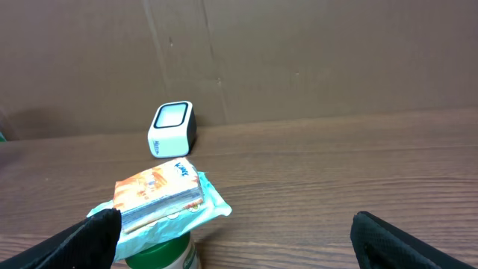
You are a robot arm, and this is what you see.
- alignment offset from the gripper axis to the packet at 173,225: Left 56 millimeters, down 89 millimeters.
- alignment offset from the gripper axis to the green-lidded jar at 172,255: Left 60 millimeters, down 121 millimeters.
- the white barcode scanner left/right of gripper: Left.
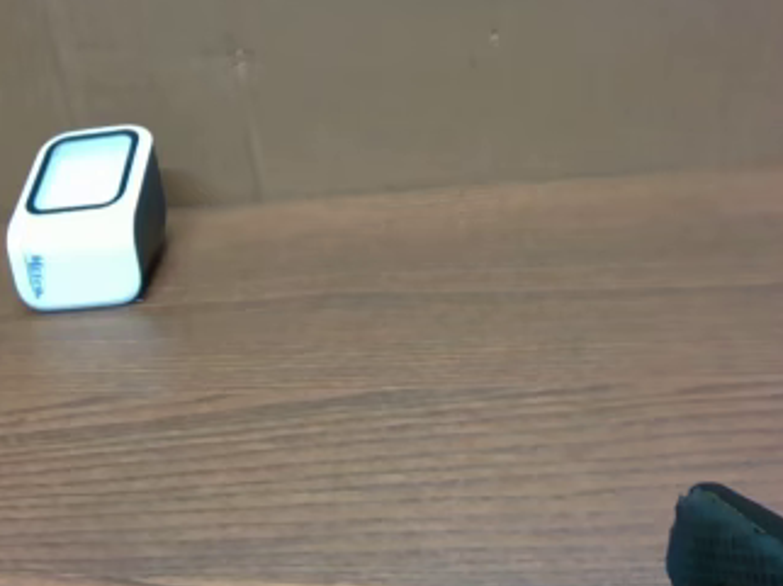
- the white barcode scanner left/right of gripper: Left.
